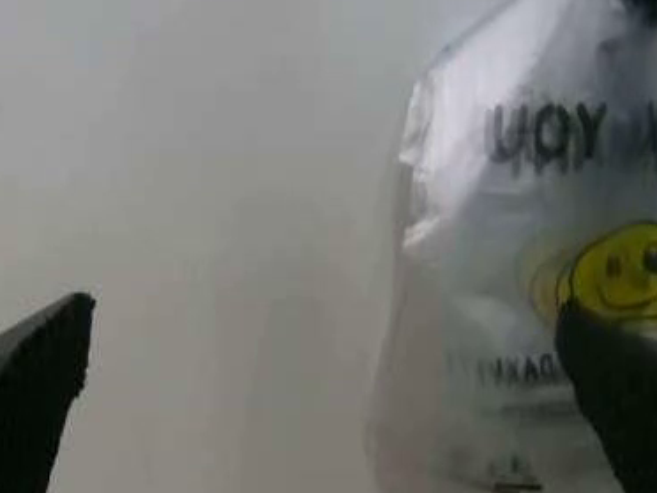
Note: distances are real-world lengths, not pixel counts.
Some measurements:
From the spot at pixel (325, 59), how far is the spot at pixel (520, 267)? 7.7 inches.
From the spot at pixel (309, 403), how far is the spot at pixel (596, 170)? 10.5 inches.
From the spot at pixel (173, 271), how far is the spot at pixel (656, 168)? 15.2 inches.
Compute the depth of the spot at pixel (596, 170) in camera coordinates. 17.8 inches.
